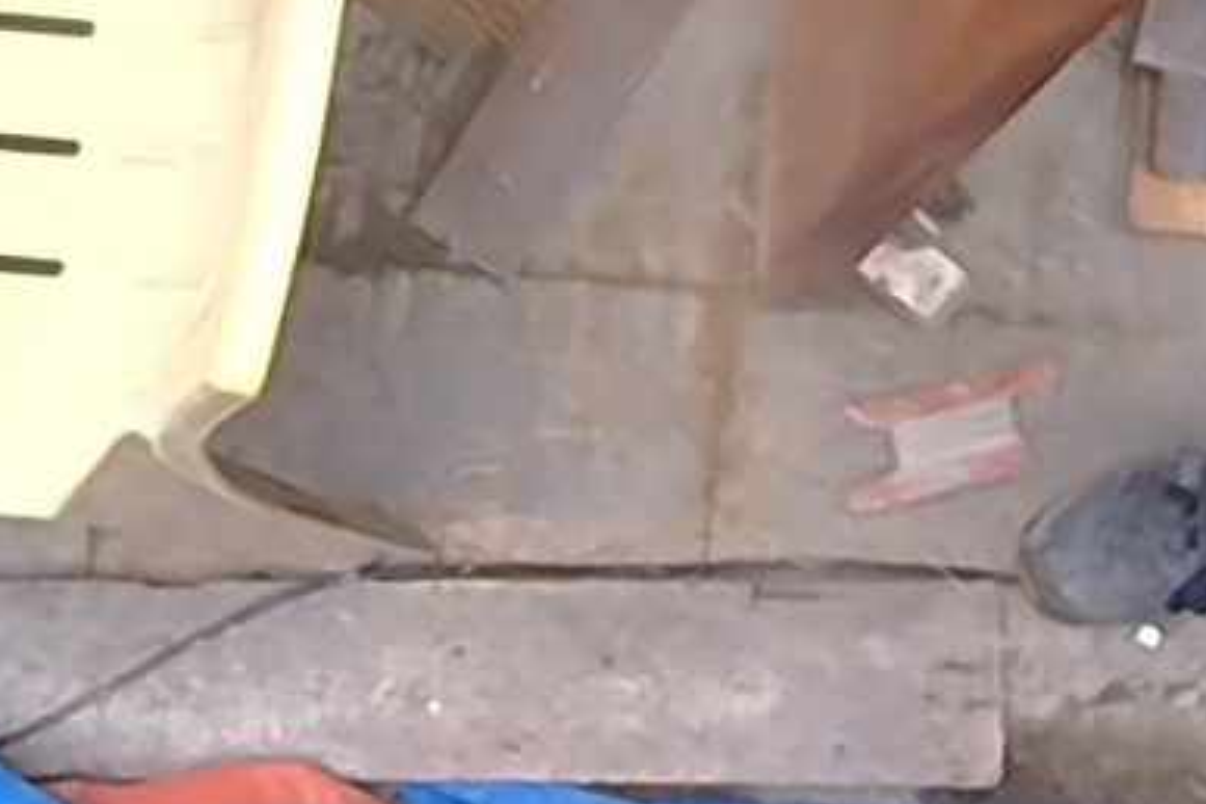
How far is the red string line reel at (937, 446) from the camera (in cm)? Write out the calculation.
Edge pixels: (846, 416), (1056, 369)
True size ≈ 15.4 cm
Size in pixels = √((1056 − 846)² + (416 − 369)²) = 215 px
Focal length ≈ 1780 px
Distance = focal length × true size / size in pixels = 1780 × 15.4 / 215 = 127.5 cm
